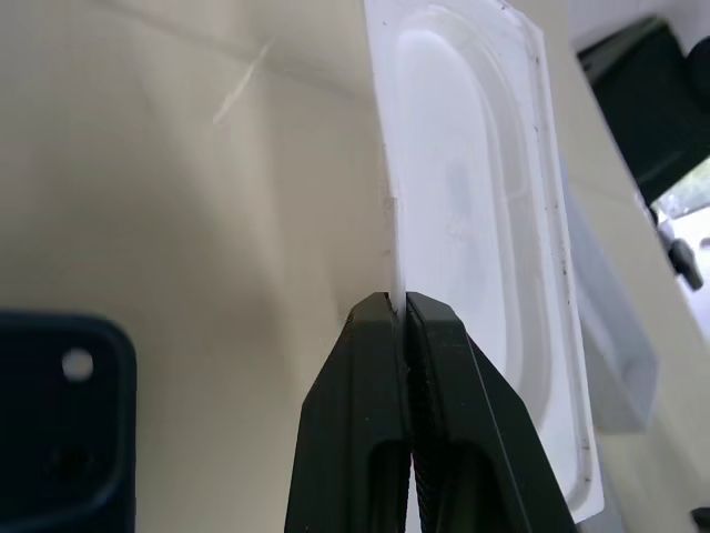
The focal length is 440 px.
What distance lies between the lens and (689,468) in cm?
35.0

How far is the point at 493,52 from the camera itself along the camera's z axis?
162 millimetres

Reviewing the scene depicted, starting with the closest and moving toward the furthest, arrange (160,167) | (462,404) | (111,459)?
1. (462,404)
2. (111,459)
3. (160,167)

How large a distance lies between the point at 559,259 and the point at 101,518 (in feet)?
0.518

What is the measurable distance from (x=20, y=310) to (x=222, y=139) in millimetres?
90

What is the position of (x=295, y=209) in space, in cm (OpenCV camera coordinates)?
(-2.4, -2.4, 17.5)

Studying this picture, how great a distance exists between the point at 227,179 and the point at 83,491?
0.345ft

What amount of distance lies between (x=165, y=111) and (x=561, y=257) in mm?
152

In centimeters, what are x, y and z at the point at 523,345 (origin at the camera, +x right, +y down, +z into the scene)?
(5.7, 2.6, 15.0)

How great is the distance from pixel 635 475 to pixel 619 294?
6.31 inches

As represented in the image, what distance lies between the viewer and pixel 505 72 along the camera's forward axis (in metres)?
0.164

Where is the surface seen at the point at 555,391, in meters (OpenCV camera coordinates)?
(0.067, 0.041, 0.145)

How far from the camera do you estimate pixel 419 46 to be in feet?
0.500

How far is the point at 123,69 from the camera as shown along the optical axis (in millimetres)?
148

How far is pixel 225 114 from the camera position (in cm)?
17.0

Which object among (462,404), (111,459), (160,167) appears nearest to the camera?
(462,404)

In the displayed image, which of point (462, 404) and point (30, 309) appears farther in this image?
point (30, 309)

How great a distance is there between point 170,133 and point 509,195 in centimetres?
12.3

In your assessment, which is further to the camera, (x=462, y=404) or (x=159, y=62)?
(x=159, y=62)

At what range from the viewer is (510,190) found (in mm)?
162

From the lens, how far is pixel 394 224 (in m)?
0.100

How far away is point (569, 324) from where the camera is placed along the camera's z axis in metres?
0.156

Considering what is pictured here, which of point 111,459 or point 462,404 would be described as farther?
point 111,459
